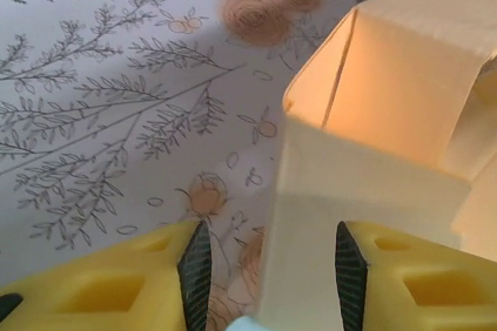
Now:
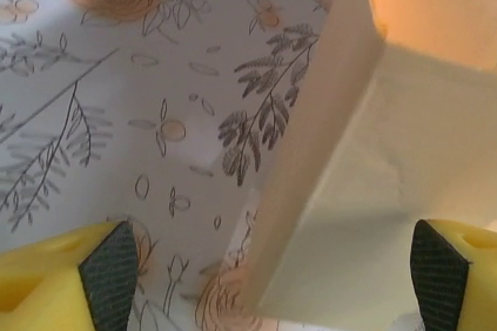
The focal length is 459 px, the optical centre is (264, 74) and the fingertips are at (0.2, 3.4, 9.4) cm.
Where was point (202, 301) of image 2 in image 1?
[248, 247]
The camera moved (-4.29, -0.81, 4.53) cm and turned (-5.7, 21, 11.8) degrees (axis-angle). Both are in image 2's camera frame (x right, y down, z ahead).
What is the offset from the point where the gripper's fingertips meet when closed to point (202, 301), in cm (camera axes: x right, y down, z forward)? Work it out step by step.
Match in image 1: (248, 247)
Lens distortion: small
Without the rotation = (248, 247) rotated by (5.7, -21, -11.8) degrees = (108, 224)
Parallax in x = 108 - 202 = -94 px
Pixels from centre = 108 - 264 = -156 px
Depth = (focal length · move right - pixels from centre · move ahead) / parallax = (459 · (-4.29) - (-156) · 4.53) / (-94) = (-1969.11 - (-706.68)) / (-94) = -1262.43 / (-94) = 13.4 cm
Right of the camera = (x - centre x) · depth / focal length = (202 - 264) · 13.4 / 459 = -1.8 cm
Down from the camera = (y - centre y) · depth / focal length = (301 - 74) · 13.4 / 459 = 6.6 cm
From the fingertips = (right, down, depth) - fingertips = (-1.8, 6.6, 13.4) - (0.2, 3.4, 9.4) = (-2.0, 3.2, 4.0) cm
Between the fingers? no
